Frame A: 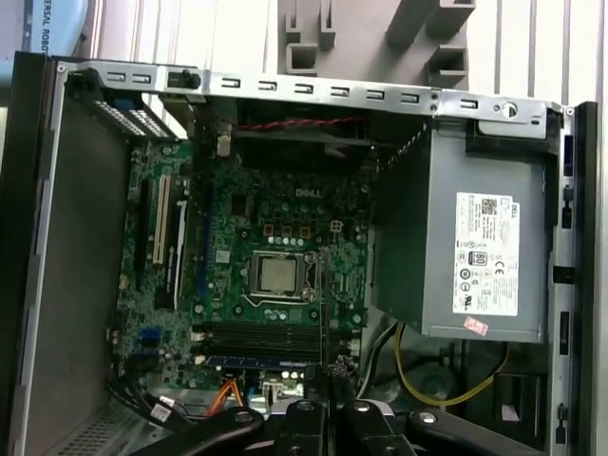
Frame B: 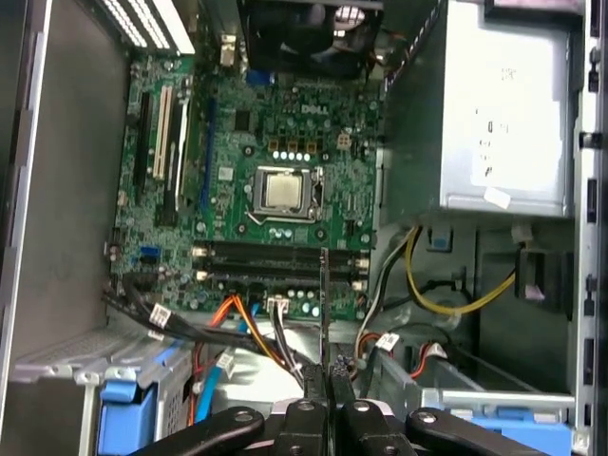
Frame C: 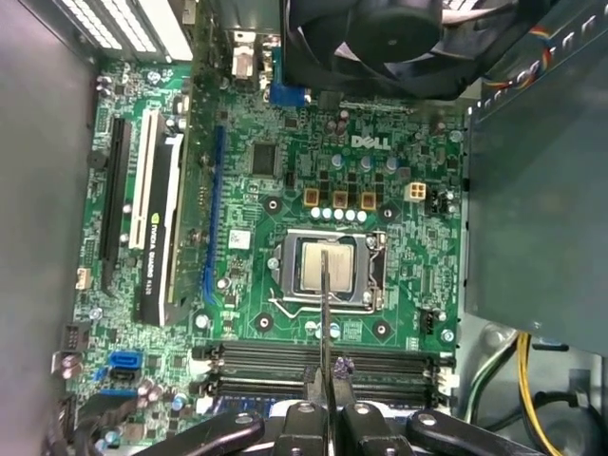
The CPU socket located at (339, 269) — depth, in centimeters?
23.7 cm or so.
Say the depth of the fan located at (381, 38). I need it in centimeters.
The depth is 15.3 cm.
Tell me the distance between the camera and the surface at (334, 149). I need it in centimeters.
Somewhere near 24.9 cm.
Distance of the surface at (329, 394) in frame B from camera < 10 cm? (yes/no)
no
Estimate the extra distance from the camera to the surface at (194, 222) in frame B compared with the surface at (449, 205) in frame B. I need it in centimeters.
The surface at (194, 222) in frame B sits 13.3 cm further back.
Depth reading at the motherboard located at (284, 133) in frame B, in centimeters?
I'd estimate 36.6 cm.
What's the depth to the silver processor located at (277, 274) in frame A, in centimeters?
Roughly 37.2 cm from the viewpoint.
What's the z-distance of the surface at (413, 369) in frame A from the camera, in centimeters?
It's roughly 38.7 cm from the lens.
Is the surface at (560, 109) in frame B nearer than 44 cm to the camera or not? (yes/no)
yes
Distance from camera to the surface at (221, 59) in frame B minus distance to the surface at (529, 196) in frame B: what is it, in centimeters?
Looks like 11.9 cm.
